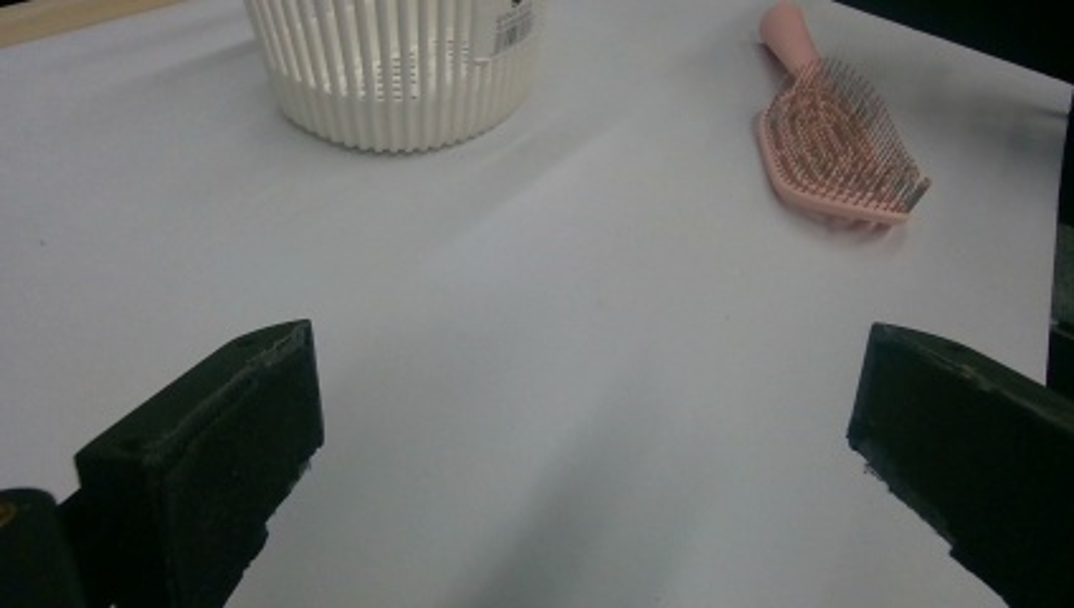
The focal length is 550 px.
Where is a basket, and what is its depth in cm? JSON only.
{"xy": [401, 74], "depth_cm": 23.8}
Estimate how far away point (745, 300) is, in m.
0.24
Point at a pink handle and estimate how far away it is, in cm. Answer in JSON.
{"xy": [783, 31], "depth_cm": 38.3}
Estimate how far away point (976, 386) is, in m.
0.07
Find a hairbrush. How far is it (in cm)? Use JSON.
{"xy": [839, 168], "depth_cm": 30.0}
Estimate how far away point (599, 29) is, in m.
0.40
